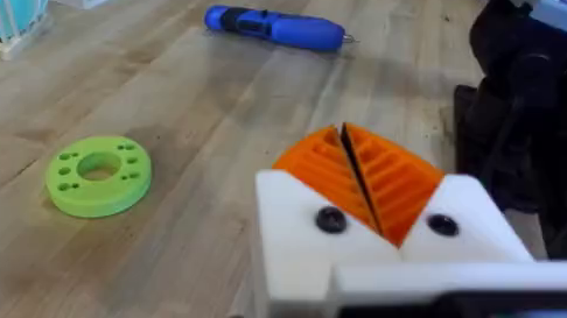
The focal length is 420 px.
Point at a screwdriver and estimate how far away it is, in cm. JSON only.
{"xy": [312, 33], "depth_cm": 59.9}
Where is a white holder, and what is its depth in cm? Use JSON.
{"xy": [14, 40], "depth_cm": 56.7}
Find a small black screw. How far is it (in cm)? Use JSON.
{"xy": [330, 217], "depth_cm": 11.5}
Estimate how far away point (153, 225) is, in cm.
35.5
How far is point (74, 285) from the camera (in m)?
0.308
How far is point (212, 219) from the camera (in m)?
0.364
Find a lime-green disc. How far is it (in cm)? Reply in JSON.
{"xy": [99, 168], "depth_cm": 40.1}
